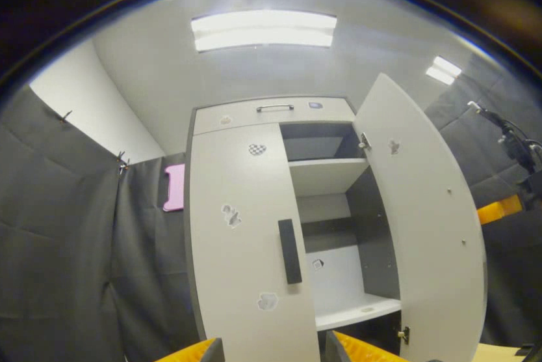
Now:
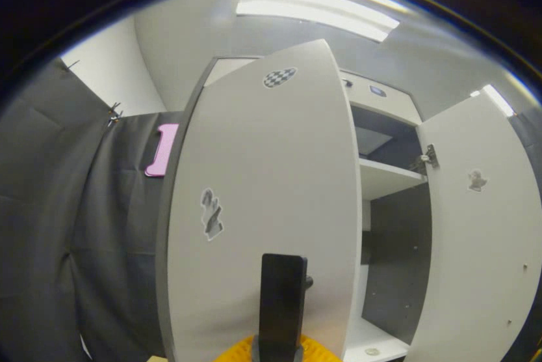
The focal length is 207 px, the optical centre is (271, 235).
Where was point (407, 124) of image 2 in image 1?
[344, 123]
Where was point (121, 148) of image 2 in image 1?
[138, 190]
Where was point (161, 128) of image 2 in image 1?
[168, 170]
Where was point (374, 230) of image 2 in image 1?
[353, 215]
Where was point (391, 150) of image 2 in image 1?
[346, 147]
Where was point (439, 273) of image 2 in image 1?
[397, 228]
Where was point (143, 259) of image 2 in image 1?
[174, 277]
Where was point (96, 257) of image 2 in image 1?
[133, 281]
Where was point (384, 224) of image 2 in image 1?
[357, 208]
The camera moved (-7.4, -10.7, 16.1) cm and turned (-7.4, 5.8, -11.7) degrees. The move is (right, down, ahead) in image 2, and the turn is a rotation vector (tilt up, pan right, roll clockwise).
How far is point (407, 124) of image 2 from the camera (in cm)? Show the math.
Match in image 1: (344, 123)
Lens distortion: too large to triangulate
Depth ≈ 36.8 cm
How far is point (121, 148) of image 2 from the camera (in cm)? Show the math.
Match in image 1: (138, 190)
Lens distortion: too large to triangulate
Depth ≈ 75.7 cm
